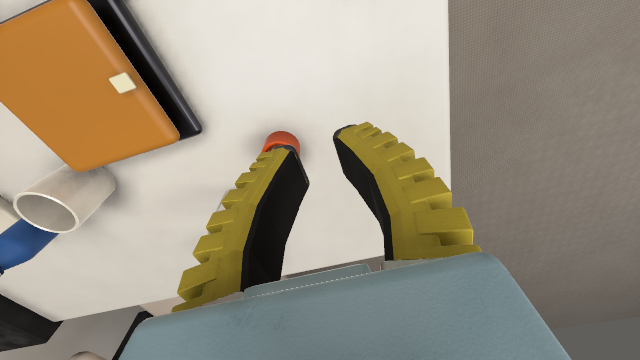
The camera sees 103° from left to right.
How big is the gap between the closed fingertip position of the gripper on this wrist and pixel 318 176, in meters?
0.247

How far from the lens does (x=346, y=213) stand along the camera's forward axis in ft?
1.418

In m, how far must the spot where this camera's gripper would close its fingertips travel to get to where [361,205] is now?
0.295

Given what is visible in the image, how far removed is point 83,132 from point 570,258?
2500 millimetres

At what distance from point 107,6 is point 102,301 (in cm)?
63.0

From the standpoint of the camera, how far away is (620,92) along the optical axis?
107.0 cm

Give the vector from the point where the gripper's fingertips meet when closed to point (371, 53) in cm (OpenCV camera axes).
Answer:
(5.8, -13.4, 14.9)

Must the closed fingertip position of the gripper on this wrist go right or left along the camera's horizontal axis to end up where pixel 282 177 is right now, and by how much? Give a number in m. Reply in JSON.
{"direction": "left", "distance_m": 0.018}

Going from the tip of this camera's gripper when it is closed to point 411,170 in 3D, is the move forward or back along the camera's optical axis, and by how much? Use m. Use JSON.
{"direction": "back", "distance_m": 0.053}

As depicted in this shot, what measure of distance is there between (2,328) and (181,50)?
77.7cm

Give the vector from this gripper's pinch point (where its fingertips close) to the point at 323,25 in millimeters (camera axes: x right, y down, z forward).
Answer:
(3, -155, 132)

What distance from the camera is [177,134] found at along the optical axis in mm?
295

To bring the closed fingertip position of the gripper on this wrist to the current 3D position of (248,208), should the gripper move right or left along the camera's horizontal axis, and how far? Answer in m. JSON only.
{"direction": "left", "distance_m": 0.029}

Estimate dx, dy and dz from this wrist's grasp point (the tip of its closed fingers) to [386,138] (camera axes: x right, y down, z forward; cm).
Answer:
(2.8, -0.8, -3.2)

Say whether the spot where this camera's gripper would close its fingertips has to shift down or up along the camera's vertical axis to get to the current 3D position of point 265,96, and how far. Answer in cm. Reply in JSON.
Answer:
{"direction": "up", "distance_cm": 9.4}

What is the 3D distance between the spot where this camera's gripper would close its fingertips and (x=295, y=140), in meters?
0.208

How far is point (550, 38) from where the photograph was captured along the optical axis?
3.114ft

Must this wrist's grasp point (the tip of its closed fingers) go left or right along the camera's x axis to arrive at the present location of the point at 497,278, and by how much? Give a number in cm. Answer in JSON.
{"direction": "right", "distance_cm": 2.9}

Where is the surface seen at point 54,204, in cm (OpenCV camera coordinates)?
(-36.8, 3.4, 35.2)

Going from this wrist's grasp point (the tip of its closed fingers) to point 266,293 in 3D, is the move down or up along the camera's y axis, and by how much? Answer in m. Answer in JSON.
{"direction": "down", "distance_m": 0.036}
